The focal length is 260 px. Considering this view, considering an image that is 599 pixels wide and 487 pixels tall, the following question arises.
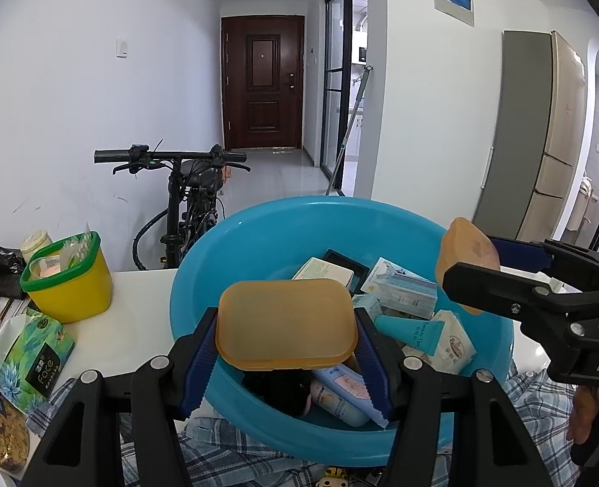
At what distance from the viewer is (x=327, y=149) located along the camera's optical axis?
2950 mm

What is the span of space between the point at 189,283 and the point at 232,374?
9.4 cm

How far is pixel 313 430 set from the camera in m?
0.118

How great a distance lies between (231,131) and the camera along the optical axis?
11.857ft

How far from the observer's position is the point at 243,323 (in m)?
0.104

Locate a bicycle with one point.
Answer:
[189,201]

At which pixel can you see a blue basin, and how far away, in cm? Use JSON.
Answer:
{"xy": [244, 251], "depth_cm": 31.6}

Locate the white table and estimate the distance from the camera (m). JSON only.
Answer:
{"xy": [135, 305], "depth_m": 0.305}

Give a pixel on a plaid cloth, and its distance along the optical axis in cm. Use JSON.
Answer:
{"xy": [219, 456], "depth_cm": 16.0}

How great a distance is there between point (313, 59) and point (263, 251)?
3400 mm

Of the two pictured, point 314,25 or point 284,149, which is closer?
point 314,25

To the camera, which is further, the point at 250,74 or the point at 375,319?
the point at 250,74

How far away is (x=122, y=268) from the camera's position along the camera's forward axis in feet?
2.973

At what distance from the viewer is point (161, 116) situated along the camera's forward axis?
1.285 m

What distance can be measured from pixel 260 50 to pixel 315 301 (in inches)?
160.32

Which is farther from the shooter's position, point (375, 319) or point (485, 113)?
point (485, 113)

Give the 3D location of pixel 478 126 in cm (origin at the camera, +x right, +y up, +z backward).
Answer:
(121.8, 78.0, -129.8)

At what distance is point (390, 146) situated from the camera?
1354 millimetres

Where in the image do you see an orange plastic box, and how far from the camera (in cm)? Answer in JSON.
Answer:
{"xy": [286, 325], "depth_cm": 10.5}

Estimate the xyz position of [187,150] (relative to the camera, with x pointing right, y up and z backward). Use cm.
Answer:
(-91.3, 77.2, -188.6)

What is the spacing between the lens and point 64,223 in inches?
21.22

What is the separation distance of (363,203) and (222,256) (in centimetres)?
21.9
